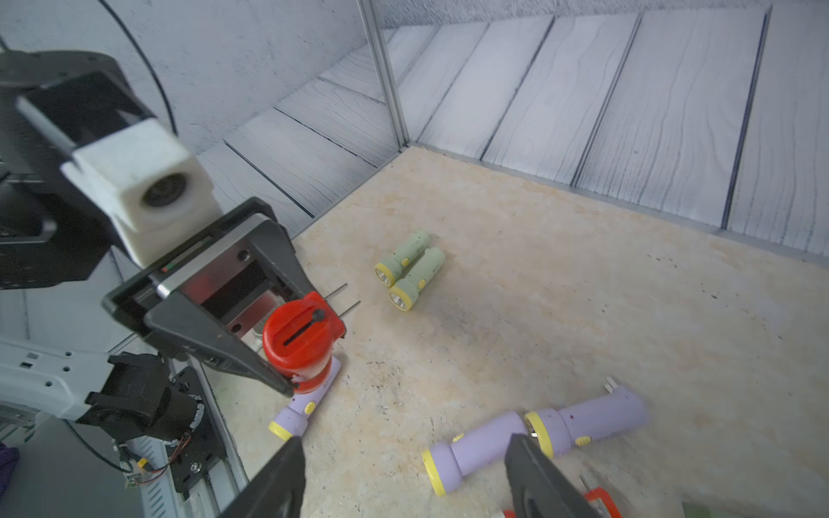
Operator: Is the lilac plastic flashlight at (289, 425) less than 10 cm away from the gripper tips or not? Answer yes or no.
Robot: no
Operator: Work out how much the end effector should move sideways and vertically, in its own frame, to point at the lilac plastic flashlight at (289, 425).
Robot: 16.1 cm left, 24.8 cm down
